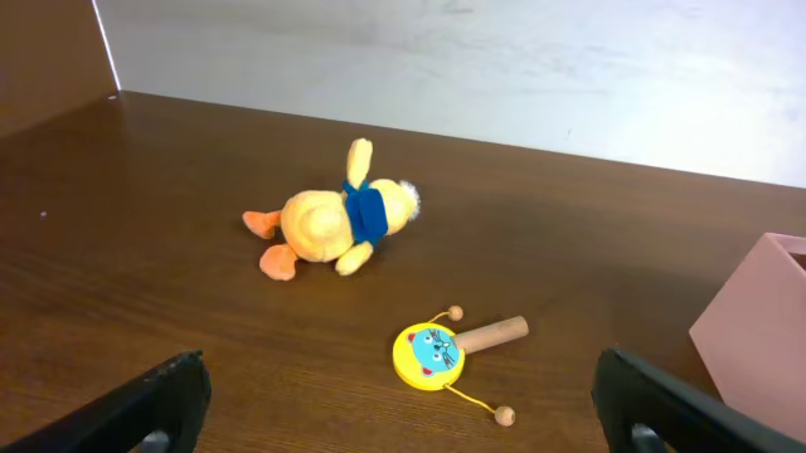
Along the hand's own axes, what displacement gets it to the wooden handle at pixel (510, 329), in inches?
In the gripper's frame, the offset from the fingertips to the wooden handle at pixel (510, 329) is 3 in right, 5 in down and 7 in forward.

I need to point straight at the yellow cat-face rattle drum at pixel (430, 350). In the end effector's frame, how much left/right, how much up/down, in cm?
The gripper should go 2 cm right and 13 cm down.

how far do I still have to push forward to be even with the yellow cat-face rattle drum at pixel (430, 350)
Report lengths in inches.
Estimated 6 in.

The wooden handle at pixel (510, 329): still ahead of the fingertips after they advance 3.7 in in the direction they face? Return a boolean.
True

